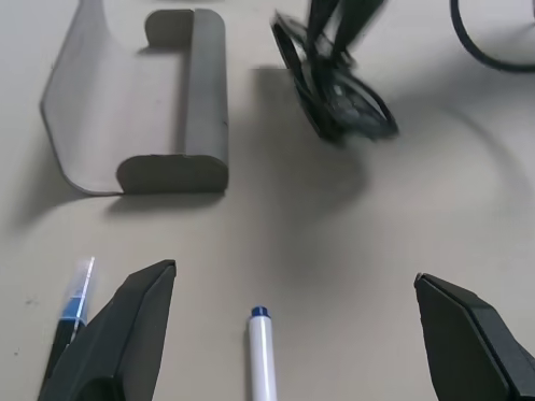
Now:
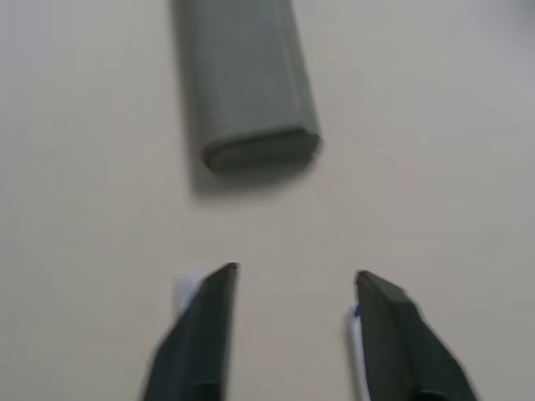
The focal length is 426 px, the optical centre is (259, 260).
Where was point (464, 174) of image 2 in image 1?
[377, 198]
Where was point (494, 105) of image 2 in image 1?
[405, 150]
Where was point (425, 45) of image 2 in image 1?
hidden
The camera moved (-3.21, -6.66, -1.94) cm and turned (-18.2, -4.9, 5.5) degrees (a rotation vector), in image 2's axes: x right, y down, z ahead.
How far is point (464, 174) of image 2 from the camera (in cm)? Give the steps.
Match in image 1: (377, 198)
Lens distortion: small
With the camera's turn undone = (377, 198) rotated by (18.2, 4.9, -5.5) degrees = (419, 28)
Disparity in y = 28 - 174 = -146 px
Pixels from centre = 28 - 260 = -232 px
Depth = (focal length * move down - pixels from centre * move ahead) / disparity = (426 * (-6.66) - (-232) * (-1.94)) / (-146) = (-2837.16 - 450.08) / (-146) = -3287.24 / (-146) = 22.5 cm
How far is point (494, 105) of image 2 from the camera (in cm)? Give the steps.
Match in image 1: (405, 150)
Lens distortion: small
With the camera's turn undone = (405, 150) rotated by (18.2, 4.9, -5.5) degrees = (454, -40)
Disparity in y = -40 - 105 = -145 px
Pixels from centre = -40 - 260 = -300 px
Depth = (focal length * move down - pixels from centre * move ahead) / disparity = (426 * (-6.66) - (-300) * (-1.94)) / (-145) = (-2837.16 - 582) / (-145) = -3419.16 / (-145) = 23.6 cm
